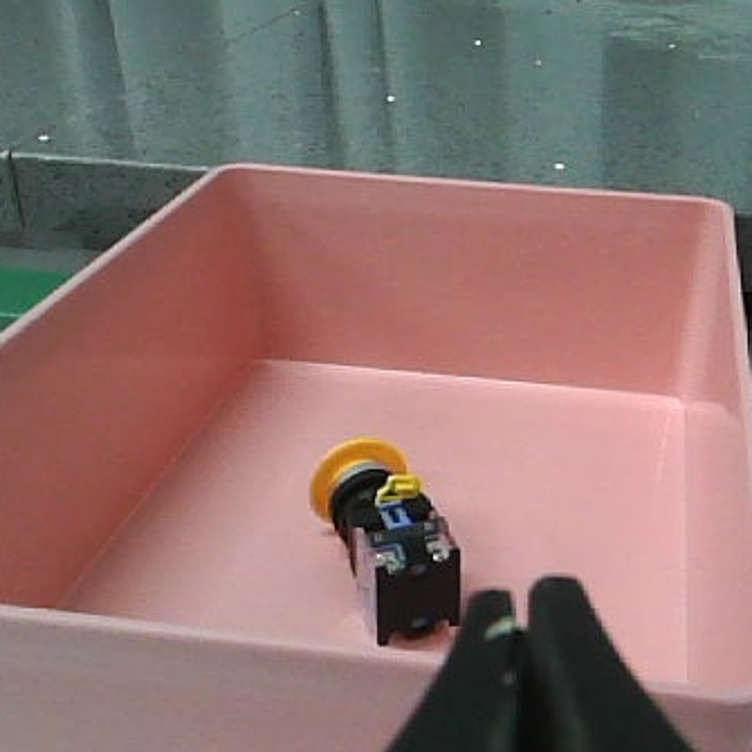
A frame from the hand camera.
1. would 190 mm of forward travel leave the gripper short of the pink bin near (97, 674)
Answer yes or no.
No.
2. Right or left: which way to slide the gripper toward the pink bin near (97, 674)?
Left.
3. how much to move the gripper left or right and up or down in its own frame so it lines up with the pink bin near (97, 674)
95 mm left and 76 mm down.
